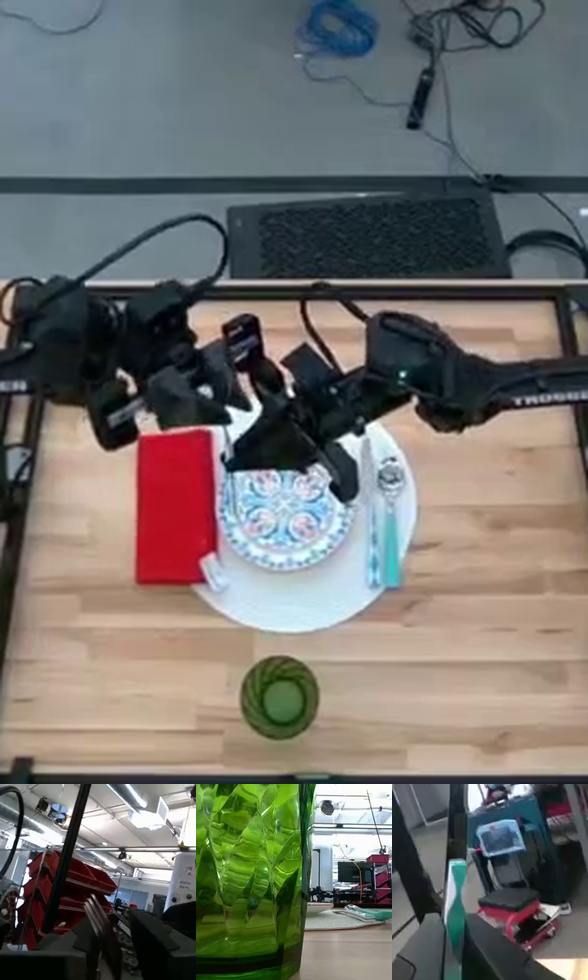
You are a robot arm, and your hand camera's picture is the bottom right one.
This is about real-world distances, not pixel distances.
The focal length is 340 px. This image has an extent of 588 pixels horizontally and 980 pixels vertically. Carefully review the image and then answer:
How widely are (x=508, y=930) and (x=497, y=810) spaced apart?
79.2 cm

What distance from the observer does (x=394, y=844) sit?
0.52 meters

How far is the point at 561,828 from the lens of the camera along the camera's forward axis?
138.42 inches

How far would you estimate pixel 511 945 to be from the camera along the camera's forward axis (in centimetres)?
8.3

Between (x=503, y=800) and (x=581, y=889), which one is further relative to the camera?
(x=581, y=889)

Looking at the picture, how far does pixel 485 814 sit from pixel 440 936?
7.507ft

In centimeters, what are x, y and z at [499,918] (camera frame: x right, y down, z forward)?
(5.3, 24.4, 230.9)

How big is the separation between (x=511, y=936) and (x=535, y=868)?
0.61m

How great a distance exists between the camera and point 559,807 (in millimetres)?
3513

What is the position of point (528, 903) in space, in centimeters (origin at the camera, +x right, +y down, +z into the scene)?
(22.9, 13.2, 221.6)

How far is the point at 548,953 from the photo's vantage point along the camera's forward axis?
2.23 meters

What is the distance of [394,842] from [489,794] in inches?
76.32

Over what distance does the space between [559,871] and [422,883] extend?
2.16m

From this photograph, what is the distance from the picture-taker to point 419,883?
53.9 cm

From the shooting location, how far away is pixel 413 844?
20.65 inches

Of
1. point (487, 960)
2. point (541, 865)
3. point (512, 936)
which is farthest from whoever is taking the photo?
point (541, 865)

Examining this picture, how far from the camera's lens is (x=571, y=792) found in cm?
241.3

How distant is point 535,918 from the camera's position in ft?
7.79

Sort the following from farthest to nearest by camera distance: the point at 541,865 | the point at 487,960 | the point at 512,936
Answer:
the point at 541,865 → the point at 512,936 → the point at 487,960

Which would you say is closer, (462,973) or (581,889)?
(462,973)

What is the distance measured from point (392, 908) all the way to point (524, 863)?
194.2cm

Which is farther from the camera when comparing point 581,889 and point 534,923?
point 581,889

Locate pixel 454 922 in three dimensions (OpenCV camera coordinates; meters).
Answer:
(-0.010, 0.011, 0.094)
